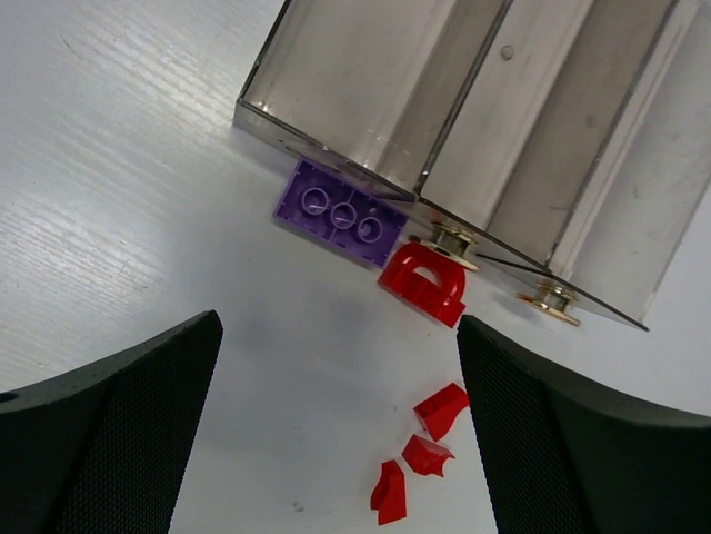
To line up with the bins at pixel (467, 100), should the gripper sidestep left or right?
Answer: right
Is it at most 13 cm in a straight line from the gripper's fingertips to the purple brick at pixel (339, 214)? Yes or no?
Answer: yes
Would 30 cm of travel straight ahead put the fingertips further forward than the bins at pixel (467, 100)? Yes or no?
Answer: yes
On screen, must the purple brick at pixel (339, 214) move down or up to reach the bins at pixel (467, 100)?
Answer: up
